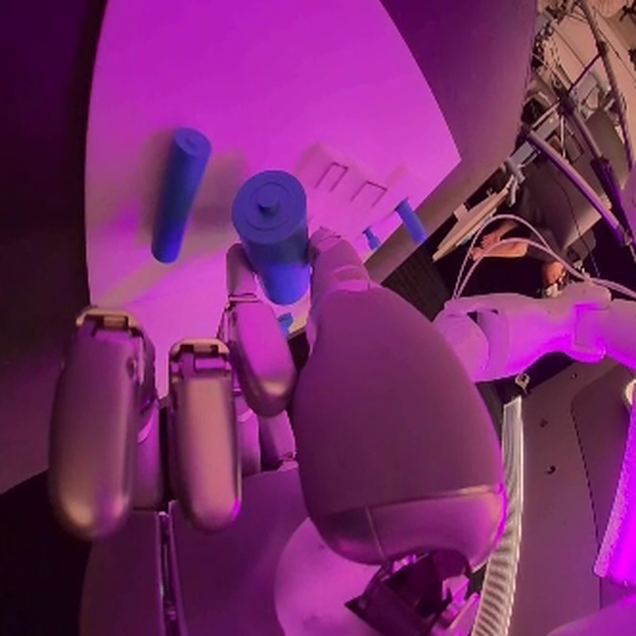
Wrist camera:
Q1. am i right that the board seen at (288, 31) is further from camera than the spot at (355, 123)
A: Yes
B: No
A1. B

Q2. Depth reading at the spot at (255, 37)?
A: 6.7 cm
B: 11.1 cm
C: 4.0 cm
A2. A

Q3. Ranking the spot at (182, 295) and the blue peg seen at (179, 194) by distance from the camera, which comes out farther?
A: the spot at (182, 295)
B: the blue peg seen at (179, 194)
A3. A

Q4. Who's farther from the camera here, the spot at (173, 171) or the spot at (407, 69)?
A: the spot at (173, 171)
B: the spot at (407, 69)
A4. B

